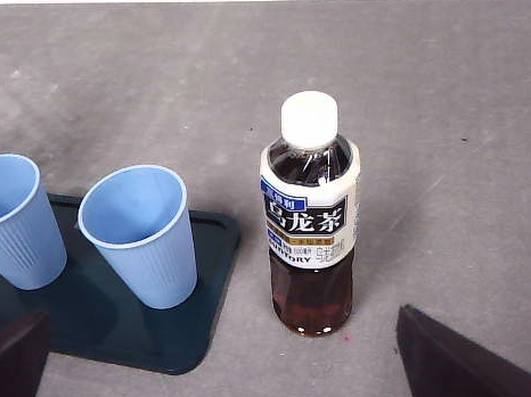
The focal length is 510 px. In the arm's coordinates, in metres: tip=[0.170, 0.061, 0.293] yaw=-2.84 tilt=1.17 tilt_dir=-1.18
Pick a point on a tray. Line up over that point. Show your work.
Tray: pixel (180, 346)
Spot straight below the gripper: below the picture
Gap right in the picture ≈ -0.086 m
Gap up in the picture ≈ 0.144 m
Picture right, in the arm's axes = (cos(yaw), sin(yaw)) = (cos(-2.84), sin(-2.84)) = (-0.955, -0.297)
Picture up, in the arm's axes = (-sin(yaw), cos(yaw)) = (0.297, -0.955)
Move = gap right × picture right + gap up × picture up = -0.086 × (-0.955, -0.297) + 0.144 × (0.297, -0.955) = (0.125, -0.112) m
New position = tip + move = (0.170, 0.061) + (0.125, -0.112) = (0.295, -0.051) m
Length of the move = √(0.125² + (-0.112)²) = 0.168 m
Lined up already (within 0.02 m)? 0.168 ≥ 0.02, so no
